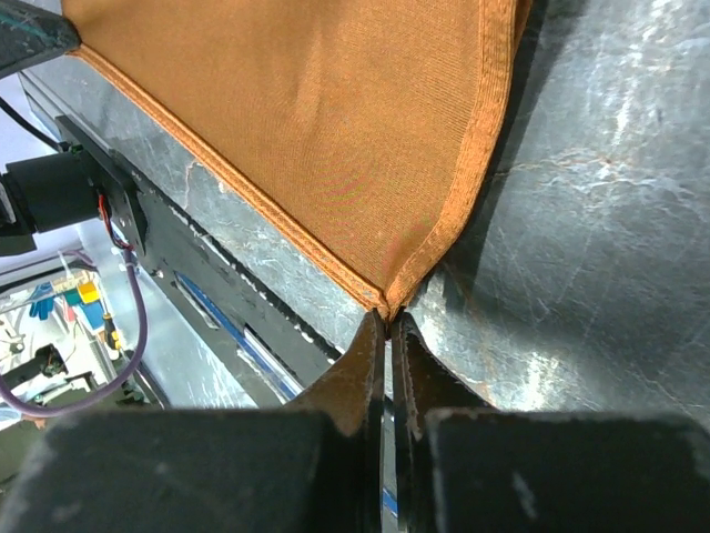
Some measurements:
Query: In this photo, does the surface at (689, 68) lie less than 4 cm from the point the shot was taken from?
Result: No.
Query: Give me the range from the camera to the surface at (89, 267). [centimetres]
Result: 79.1 cm.
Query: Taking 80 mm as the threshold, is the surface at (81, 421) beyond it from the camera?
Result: No.
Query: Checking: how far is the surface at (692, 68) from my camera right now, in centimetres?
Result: 7.4 cm.
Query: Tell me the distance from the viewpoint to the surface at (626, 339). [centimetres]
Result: 10.1 cm.
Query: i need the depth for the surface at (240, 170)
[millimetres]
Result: 209 mm.
